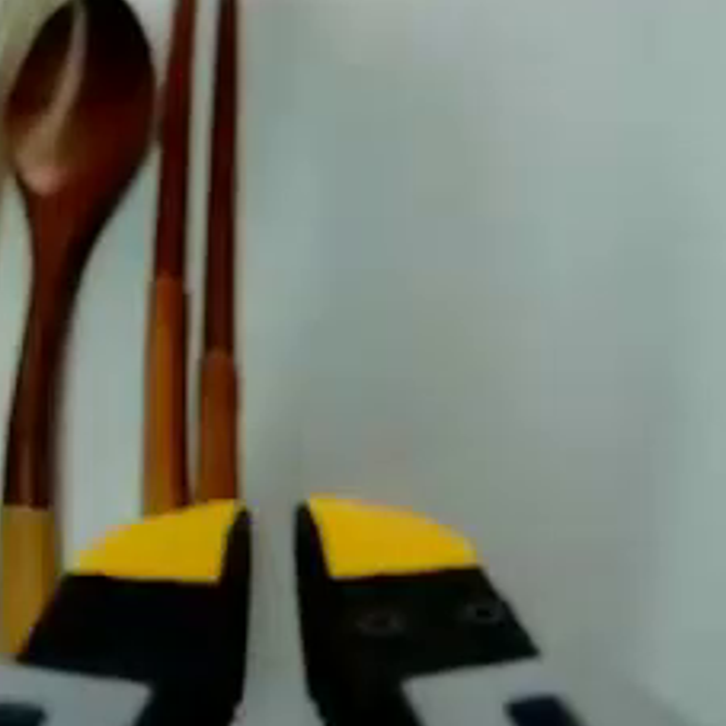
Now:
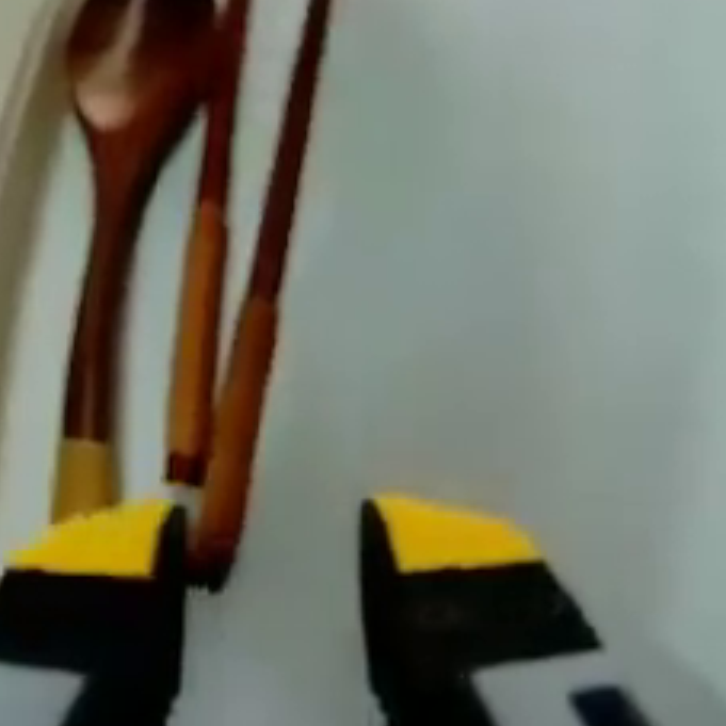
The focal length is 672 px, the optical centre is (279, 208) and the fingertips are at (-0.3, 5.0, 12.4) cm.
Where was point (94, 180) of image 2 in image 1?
[31, 244]
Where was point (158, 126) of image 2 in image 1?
[94, 188]
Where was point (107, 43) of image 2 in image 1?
[45, 100]
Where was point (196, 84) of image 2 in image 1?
[132, 143]
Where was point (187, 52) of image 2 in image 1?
[124, 109]
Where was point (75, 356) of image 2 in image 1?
[14, 422]
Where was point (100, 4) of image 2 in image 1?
[40, 59]
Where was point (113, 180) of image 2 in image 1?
[49, 245]
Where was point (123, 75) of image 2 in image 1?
[60, 135]
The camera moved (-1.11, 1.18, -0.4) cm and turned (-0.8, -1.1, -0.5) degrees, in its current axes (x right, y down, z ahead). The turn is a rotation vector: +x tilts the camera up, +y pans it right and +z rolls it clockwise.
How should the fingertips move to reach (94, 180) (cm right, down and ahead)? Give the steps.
Same point in image 1: (31, 244)
Lens distortion: small
Without the rotation = (31, 244) rotated by (0.8, 1.1, 0.5) degrees = (45, 232)
Disparity in y = 232 - 180 = 52 px
Pixels from centre = 232 - 208 = 24 px
Depth = (focal length * move down - pixels from centre * move ahead) / disparity = (672 * 1.18 - 24 * (-0.4)) / 52 = (792.96 - (-9.6)) / 52 = 802.56 / 52 = 15.4 cm
Right of the camera: about -4.4 cm
Down from the camera: about -0.7 cm
Offset = (right, down, depth) - fingertips = (-4.4, -0.7, 15.4) - (-0.3, 5.0, 12.4) = (-4.1, -5.7, 3.0) cm
Is that point where the fingertips would close? no
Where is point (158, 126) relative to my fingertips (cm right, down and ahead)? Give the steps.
Same point in image 1: (94, 188)
Lens distortion: small
Without the rotation = (94, 188) rotated by (0.8, 1.1, 0.5) degrees = (108, 177)
Disparity in y = 177 - 126 = 51 px
Pixels from centre = 177 - 208 = -31 px
Depth = (focal length * move down - pixels from centre * move ahead) / disparity = (672 * 1.18 - (-31) * (-0.4)) / 51 = (792.96 - 12.4) / 51 = 780.56 / 51 = 15.3 cm
Right of the camera = (x - centre x) * depth / focal length = (158 - 279) * 15.3 / 672 = -2.8 cm
Down from the camera = (y - centre y) * depth / focal length = (126 - 208) * 15.3 / 672 = -1.9 cm
Offset = (right, down, depth) - fingertips = (-2.8, -1.9, 15.3) - (-0.3, 5.0, 12.4) = (-2.5, -6.9, 2.9) cm
Is that point where the fingertips would close? no
